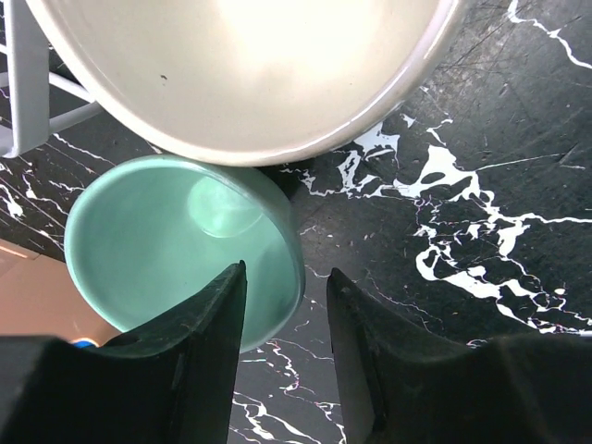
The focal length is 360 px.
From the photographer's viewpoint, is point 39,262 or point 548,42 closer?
point 548,42

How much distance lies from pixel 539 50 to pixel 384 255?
0.347 feet

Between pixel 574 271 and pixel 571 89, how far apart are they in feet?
0.298

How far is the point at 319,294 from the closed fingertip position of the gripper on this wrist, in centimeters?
6.5

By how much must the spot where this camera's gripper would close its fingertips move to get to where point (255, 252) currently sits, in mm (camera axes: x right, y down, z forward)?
(-14, -6, 26)

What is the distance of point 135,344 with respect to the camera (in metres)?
0.067

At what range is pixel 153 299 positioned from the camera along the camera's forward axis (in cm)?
16.5

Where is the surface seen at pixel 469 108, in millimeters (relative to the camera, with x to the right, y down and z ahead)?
(71, -46, 142)

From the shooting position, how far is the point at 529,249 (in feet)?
0.563

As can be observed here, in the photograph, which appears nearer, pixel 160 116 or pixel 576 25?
pixel 160 116

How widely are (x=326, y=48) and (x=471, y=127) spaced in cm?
6.6

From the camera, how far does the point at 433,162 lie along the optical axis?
6.15 inches

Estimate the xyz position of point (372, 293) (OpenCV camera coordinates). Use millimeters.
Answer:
(46, 39, 202)

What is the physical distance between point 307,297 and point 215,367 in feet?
0.419

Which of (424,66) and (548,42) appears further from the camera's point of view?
(548,42)

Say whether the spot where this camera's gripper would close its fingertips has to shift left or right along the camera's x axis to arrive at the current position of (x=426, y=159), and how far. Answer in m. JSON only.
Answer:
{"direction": "right", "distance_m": 0.061}

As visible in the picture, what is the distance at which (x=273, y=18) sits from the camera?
133 millimetres

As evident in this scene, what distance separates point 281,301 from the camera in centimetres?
14.0

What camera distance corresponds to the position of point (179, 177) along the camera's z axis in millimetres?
159

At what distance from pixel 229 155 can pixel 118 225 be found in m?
0.095

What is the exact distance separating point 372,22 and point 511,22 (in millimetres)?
48

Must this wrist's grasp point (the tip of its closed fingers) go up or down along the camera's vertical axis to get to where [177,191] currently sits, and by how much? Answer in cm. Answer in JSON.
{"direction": "up", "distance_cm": 3.4}

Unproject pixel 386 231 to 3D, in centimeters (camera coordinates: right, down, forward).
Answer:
(4.8, 0.4, 17.9)

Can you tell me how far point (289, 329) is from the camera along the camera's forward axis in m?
0.228

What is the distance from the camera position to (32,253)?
0.224 metres

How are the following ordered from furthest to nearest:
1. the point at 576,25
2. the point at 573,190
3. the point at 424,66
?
the point at 573,190 → the point at 576,25 → the point at 424,66

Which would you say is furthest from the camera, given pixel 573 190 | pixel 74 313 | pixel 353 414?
pixel 74 313
